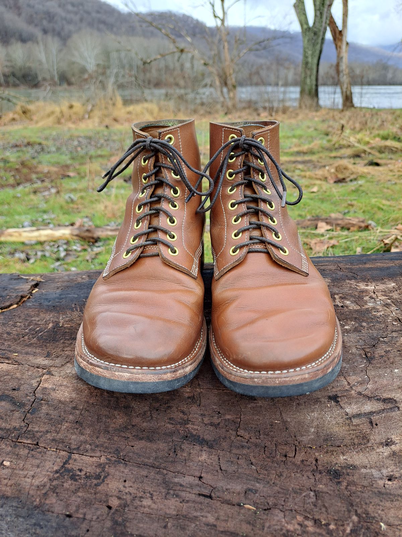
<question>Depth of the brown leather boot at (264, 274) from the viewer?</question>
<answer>35.0 cm</answer>
